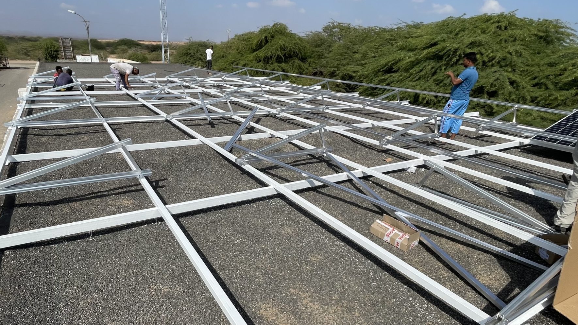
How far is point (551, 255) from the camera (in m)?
2.76
